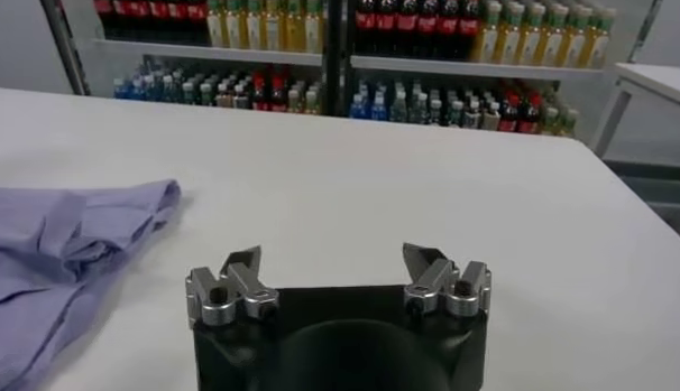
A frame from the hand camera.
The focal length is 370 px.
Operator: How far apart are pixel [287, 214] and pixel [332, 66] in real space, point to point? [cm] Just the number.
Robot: 98.5
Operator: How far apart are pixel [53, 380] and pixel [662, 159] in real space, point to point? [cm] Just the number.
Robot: 277.6
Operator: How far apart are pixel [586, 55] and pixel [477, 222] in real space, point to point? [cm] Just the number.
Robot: 122.6
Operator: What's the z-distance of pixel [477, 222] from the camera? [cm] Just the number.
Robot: 41.6
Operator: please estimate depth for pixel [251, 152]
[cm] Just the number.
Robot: 53.4
